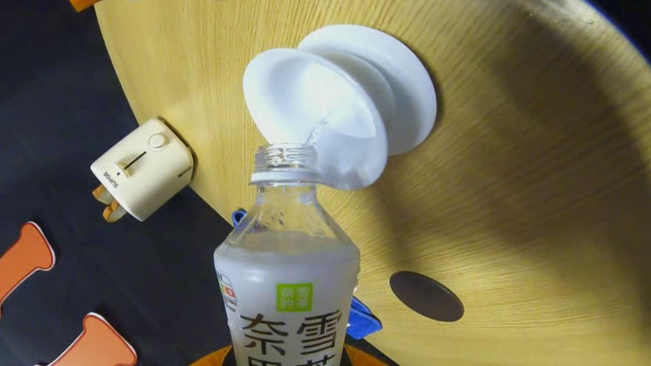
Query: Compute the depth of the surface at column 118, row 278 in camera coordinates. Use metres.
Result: 0.463
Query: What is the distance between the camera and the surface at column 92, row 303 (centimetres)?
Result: 40.1
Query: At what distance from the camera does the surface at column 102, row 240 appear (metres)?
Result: 0.487
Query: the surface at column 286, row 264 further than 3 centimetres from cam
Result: Yes
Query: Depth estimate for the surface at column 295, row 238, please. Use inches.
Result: 3.7
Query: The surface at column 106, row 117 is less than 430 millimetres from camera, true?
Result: No
